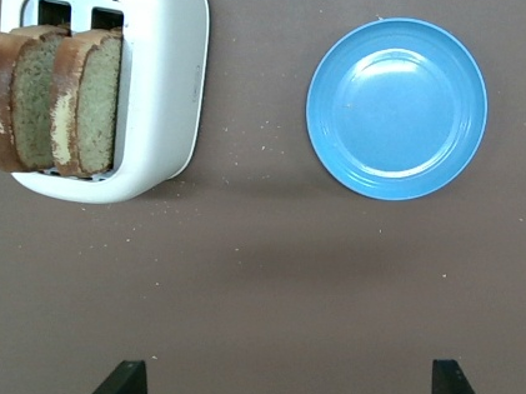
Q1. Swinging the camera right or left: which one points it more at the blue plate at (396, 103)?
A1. right

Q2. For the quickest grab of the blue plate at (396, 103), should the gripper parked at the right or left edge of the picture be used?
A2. right

